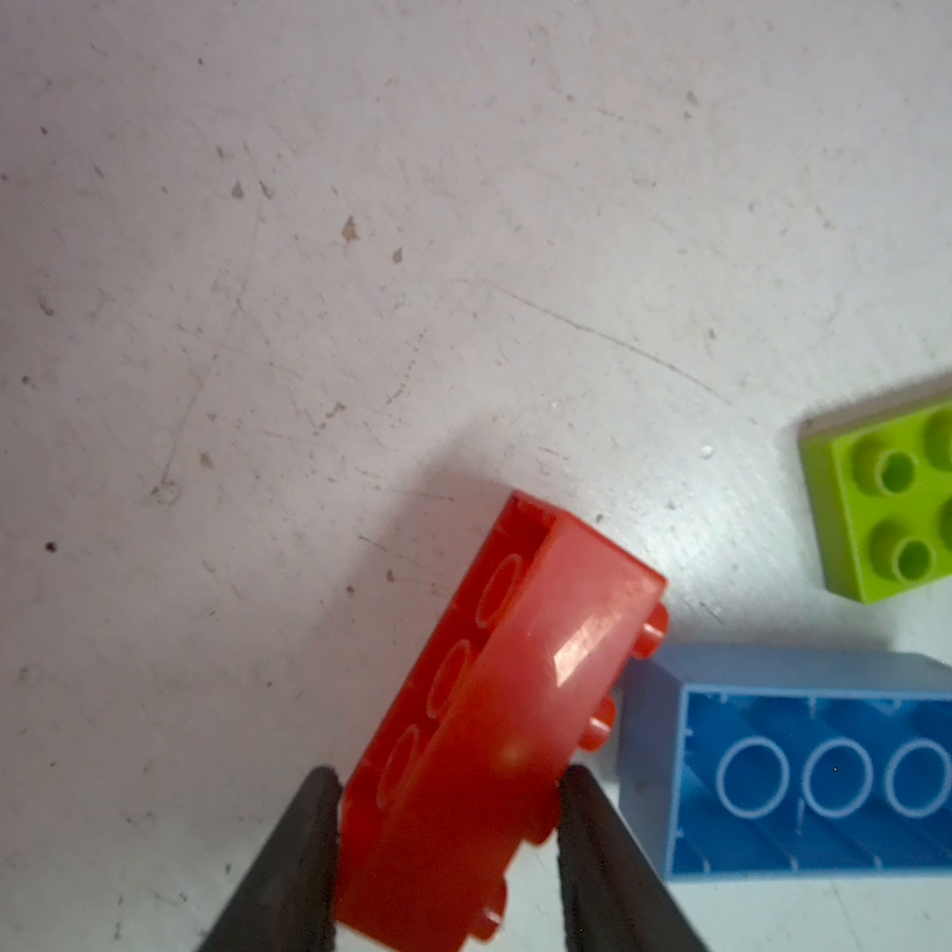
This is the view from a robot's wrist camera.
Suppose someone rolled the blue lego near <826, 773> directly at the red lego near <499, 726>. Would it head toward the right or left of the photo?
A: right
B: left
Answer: B
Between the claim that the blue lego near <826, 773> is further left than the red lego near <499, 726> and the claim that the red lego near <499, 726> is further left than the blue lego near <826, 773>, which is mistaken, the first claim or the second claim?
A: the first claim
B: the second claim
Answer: A
